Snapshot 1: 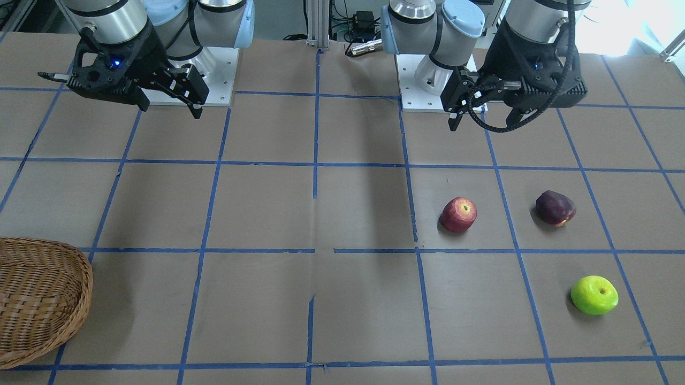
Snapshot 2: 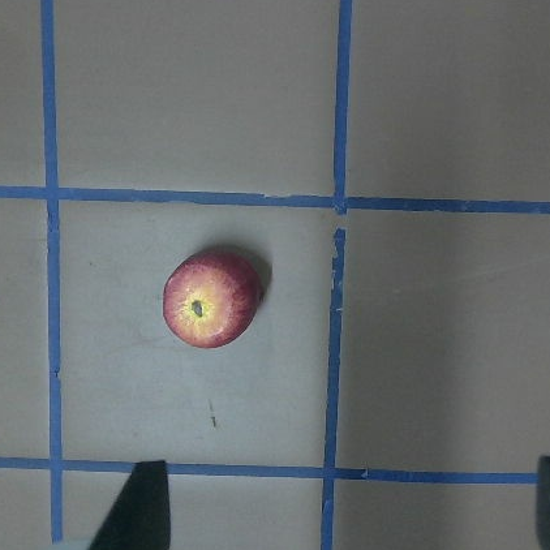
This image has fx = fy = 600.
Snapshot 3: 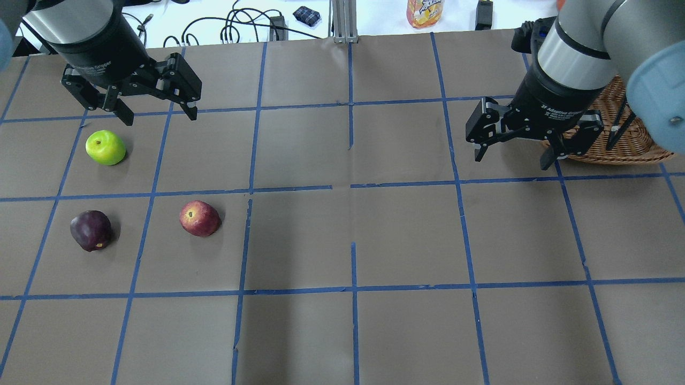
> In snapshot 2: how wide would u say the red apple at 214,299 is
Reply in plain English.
It's about 83mm across.
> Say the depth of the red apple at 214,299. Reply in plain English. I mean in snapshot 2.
The red apple at 214,299 sits about 451mm away.
